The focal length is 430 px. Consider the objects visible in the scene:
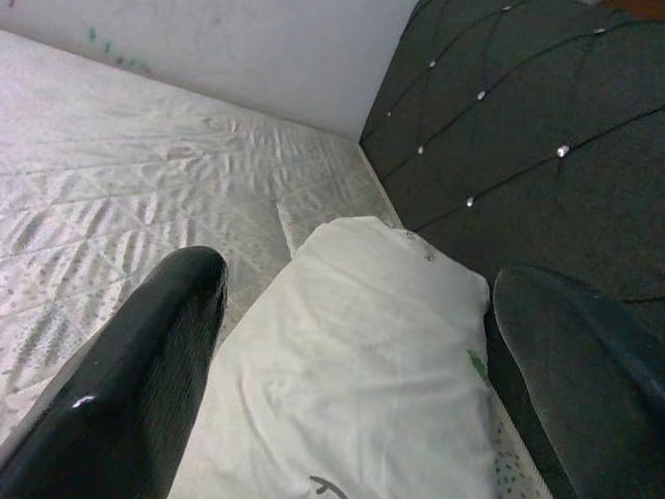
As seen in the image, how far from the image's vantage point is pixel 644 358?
62mm

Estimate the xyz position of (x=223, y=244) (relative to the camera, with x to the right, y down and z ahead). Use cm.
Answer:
(-19.6, -0.9, 72.6)

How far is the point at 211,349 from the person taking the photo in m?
0.092

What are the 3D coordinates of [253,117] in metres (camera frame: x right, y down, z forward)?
(-0.244, -0.382, 1.215)

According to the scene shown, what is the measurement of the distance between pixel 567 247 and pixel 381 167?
2.163 ft

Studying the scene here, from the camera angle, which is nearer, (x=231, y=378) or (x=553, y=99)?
(x=231, y=378)

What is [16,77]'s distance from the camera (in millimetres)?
898

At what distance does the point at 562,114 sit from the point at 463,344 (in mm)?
407

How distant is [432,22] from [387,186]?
0.430 meters

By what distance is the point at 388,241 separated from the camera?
2.148 ft

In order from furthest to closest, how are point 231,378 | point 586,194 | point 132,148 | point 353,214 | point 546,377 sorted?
1. point 353,214
2. point 132,148
3. point 586,194
4. point 231,378
5. point 546,377

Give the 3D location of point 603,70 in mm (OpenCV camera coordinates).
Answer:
(384, -261, 607)

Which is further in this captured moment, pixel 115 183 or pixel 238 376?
pixel 115 183

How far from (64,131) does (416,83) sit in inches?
31.80

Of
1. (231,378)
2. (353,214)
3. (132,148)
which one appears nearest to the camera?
(231,378)

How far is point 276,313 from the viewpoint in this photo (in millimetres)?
461

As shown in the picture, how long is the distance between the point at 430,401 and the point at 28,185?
67.3 cm

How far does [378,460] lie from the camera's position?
1.130 ft

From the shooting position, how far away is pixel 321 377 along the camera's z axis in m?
0.385

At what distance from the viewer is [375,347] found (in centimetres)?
42.8

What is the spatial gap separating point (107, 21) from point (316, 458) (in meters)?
1.240

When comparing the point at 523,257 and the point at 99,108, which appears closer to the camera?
the point at 523,257

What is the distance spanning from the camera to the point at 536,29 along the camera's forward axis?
2.461ft
